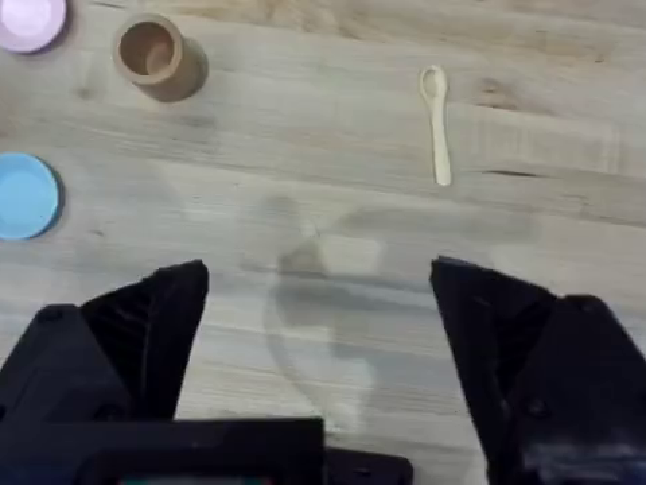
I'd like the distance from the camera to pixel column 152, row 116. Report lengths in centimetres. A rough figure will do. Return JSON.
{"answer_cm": 45}
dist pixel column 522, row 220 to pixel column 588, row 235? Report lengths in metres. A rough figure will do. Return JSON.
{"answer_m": 0.06}
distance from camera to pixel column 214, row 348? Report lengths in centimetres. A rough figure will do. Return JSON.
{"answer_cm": 46}
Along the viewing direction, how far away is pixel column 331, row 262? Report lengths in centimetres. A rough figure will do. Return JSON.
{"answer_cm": 46}
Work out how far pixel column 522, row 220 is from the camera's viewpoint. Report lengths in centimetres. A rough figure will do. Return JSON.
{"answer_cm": 46}
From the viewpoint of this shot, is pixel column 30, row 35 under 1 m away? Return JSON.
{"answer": true}
